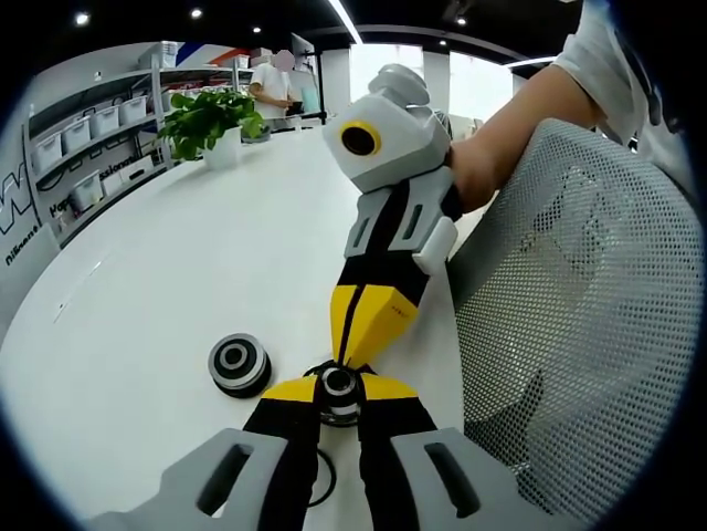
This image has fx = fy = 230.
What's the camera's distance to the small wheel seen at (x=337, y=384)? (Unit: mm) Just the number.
120

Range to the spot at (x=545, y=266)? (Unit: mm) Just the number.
133

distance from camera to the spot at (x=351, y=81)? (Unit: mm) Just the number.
3760

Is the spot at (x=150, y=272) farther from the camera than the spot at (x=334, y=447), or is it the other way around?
spot at (x=150, y=272)

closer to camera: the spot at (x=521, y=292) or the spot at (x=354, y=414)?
spot at (x=354, y=414)

